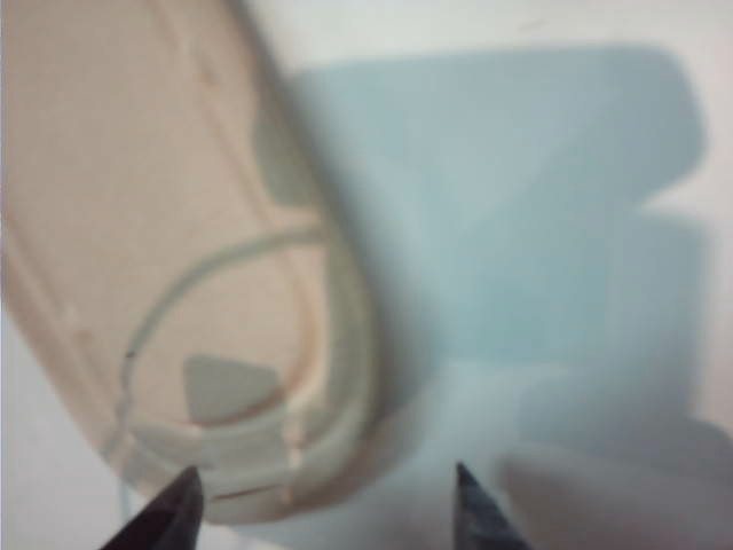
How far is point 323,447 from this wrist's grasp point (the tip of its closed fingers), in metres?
0.042

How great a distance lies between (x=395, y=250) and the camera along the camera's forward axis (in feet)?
0.371

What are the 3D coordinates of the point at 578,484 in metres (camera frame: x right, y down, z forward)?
(0.042, 0.043, 0.109)

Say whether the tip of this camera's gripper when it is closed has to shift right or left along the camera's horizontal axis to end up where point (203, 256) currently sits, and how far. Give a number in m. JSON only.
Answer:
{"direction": "left", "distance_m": 0.036}

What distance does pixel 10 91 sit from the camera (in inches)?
5.96

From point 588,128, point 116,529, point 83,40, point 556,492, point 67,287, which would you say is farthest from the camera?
point 116,529

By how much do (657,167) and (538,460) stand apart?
0.063m

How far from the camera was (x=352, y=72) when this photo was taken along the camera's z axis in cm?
10.7

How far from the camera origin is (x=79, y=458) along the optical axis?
0.618 ft

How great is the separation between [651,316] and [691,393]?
0.016 m

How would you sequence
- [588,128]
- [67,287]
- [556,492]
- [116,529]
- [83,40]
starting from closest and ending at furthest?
[588,128] → [556,492] → [83,40] → [67,287] → [116,529]

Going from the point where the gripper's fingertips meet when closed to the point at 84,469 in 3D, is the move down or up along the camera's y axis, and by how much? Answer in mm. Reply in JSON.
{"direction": "down", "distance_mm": 32}

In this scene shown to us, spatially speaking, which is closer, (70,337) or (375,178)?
(375,178)

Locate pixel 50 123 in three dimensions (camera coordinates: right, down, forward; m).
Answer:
(-0.092, -0.043, 0.147)

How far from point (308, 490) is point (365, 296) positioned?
0.061 meters

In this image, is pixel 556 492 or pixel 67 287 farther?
pixel 67 287

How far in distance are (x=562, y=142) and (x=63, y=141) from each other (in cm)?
13.3

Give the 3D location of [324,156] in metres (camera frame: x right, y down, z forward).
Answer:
(-0.011, -0.026, 0.114)

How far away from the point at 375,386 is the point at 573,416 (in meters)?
0.044

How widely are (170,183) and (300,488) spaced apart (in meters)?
0.089

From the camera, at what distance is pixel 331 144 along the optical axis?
11.3cm

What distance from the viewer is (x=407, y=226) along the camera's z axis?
0.110m

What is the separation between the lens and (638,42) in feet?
0.279

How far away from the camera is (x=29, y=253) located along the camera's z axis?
0.168m

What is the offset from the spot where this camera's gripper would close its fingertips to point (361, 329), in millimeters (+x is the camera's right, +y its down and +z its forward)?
(6, -25, 27)

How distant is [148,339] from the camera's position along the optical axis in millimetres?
154

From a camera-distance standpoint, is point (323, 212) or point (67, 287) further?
point (67, 287)
